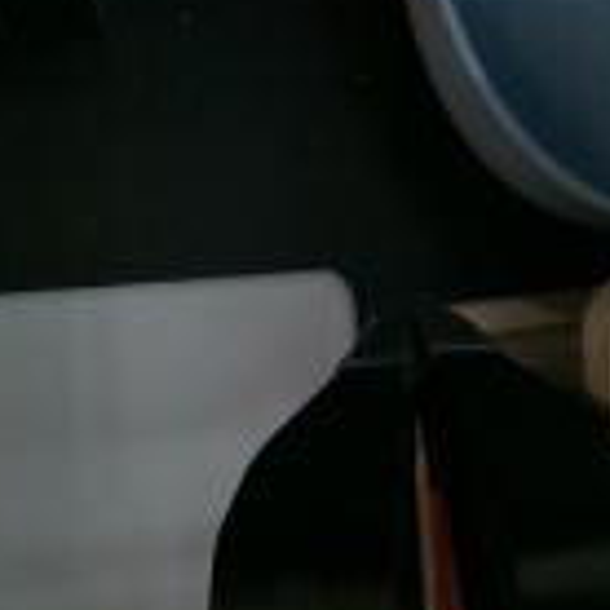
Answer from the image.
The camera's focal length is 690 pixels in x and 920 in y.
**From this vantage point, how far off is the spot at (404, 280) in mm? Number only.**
203

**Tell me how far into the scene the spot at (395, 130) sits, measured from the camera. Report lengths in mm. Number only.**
202

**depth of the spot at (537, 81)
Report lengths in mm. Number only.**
208

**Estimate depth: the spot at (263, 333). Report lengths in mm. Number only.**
196

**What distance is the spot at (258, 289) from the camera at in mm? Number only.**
196

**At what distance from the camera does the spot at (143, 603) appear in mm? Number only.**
192

